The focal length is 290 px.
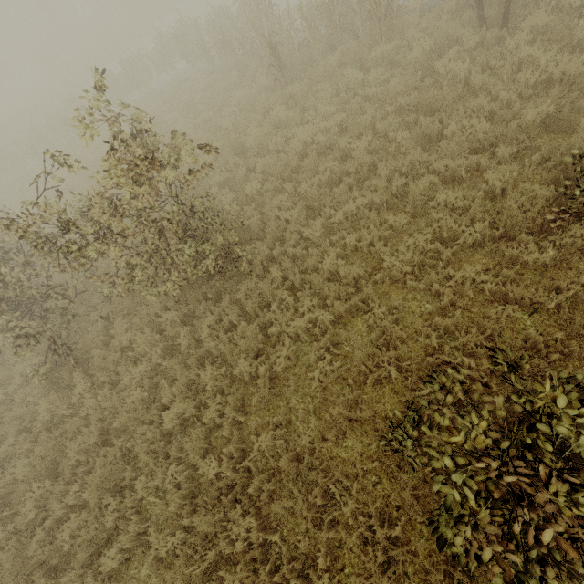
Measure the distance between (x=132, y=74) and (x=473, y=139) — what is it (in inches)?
826

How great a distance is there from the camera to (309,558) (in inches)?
164

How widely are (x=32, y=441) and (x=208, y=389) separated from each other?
5.45 m

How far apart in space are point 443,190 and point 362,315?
305 centimetres

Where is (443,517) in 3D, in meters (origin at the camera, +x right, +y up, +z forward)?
(1.26, -1.87, 2.41)

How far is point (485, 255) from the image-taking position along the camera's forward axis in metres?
5.28

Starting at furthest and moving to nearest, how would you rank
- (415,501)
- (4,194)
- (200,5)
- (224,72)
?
(200,5), (4,194), (224,72), (415,501)

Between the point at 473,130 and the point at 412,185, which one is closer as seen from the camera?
the point at 412,185

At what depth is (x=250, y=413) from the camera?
5555 millimetres

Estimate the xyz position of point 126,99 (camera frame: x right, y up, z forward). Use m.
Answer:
(-11.11, 12.95, 19.59)

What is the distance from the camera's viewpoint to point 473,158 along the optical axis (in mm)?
6148

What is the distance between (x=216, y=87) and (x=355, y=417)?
1444 centimetres

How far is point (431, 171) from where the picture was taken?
21.2 feet

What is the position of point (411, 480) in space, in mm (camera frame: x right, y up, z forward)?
(1677, -2634, 4082)

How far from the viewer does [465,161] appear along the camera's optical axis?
6027mm

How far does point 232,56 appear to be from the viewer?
1429cm

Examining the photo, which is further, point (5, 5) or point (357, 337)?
point (5, 5)

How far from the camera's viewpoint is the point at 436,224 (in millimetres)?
5398

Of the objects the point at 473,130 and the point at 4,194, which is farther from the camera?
the point at 4,194

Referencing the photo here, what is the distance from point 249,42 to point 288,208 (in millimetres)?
11474

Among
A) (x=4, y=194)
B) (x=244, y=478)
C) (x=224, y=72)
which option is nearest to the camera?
(x=244, y=478)

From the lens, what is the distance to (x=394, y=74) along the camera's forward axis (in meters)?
8.41
